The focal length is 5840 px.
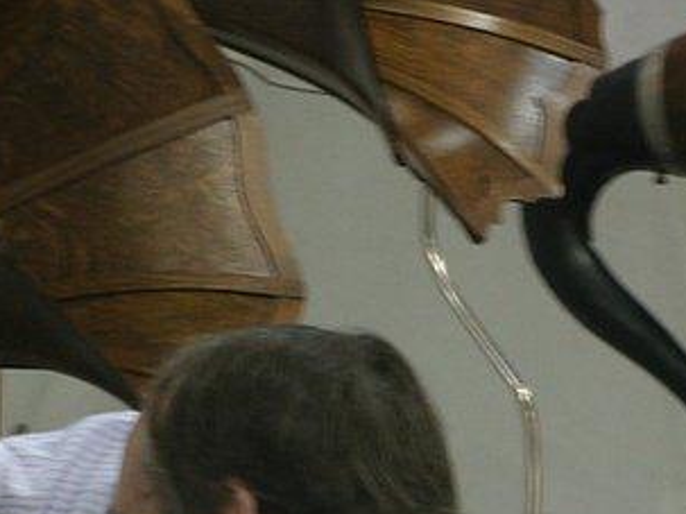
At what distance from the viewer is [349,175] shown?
26.1 feet

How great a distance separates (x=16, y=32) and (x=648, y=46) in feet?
15.0

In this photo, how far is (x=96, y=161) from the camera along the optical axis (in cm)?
495

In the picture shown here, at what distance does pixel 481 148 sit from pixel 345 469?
2995mm

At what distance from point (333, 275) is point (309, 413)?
16.5 ft

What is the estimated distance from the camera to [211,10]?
216 inches

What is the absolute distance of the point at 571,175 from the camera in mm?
7159

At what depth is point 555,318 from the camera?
9.05 meters

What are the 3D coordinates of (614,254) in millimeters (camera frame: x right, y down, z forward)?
(425, -4, 9133)

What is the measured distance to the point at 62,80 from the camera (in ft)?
16.1

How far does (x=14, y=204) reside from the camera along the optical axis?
15.9ft

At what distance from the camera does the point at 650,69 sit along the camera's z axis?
7.24 metres

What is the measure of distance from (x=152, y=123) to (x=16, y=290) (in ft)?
2.27

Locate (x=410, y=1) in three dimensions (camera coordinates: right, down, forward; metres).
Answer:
(0.07, -0.26, 6.02)

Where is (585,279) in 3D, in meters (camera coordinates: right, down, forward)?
(0.29, 0.03, 7.09)

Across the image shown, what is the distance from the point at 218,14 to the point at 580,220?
175 cm

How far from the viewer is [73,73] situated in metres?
4.93
